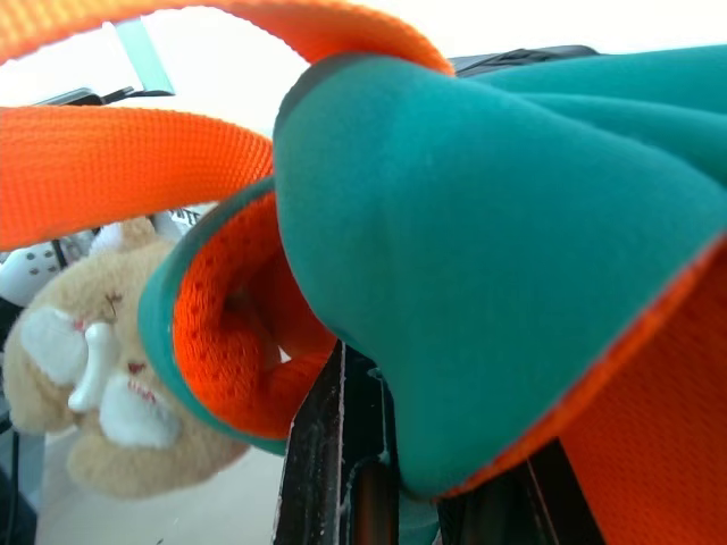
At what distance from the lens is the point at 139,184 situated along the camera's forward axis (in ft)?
0.288

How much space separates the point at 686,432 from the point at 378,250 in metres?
0.062

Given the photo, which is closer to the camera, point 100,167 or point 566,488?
point 566,488

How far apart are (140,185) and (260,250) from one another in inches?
1.06

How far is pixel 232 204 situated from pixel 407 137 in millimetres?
41

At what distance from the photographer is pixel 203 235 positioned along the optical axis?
81 mm

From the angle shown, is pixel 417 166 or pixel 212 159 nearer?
pixel 417 166

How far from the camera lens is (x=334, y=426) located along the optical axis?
0.205 ft

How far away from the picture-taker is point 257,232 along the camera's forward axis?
87mm

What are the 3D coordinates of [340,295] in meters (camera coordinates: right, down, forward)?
(-0.002, 0.003, 0.064)

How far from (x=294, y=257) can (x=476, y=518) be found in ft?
0.145

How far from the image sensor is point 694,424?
73mm

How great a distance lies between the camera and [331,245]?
6.2 cm

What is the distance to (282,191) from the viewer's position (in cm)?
6.8

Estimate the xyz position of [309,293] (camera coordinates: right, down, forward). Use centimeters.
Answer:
(-0.7, 0.3, 6.8)

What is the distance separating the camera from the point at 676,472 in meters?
0.075

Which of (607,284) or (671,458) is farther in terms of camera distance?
(671,458)

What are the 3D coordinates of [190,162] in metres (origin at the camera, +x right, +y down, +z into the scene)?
(-0.035, -0.023, 0.094)

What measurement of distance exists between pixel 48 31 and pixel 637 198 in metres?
0.090

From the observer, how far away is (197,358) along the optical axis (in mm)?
79
